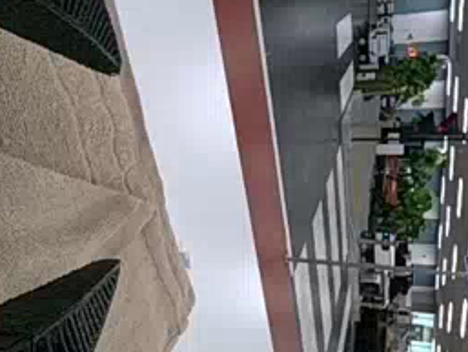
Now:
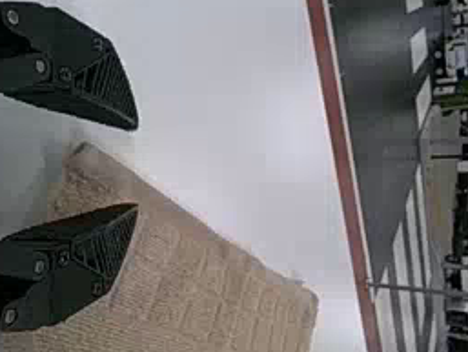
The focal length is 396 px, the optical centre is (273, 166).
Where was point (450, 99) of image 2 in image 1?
[371, 85]
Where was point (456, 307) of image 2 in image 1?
[368, 279]
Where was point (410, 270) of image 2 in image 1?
[328, 246]
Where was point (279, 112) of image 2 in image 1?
[179, 89]
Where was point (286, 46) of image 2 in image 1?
[188, 26]
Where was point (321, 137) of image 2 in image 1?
[224, 115]
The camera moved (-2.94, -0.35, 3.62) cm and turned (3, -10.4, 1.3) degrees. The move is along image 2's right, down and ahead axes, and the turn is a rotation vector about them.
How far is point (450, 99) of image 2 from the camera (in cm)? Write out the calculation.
Same point in image 1: (371, 85)
Lens distortion: small
Without the rotation = (371, 85) rotated by (-3, 10.4, -1.3) degrees = (449, 99)
Disparity in x = 449 - 450 = -1 px, too small to triangulate
Depth by eye ≈ 814.0 cm
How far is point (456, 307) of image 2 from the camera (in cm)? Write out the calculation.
Same point in image 1: (368, 279)
Lens distortion: small
Without the rotation = (368, 279) rotated by (-3, 10.4, -1.3) degrees = (454, 307)
Disparity in x = 454 - 456 = -2 px, too small to triangulate
Depth by eye ≈ 776.6 cm
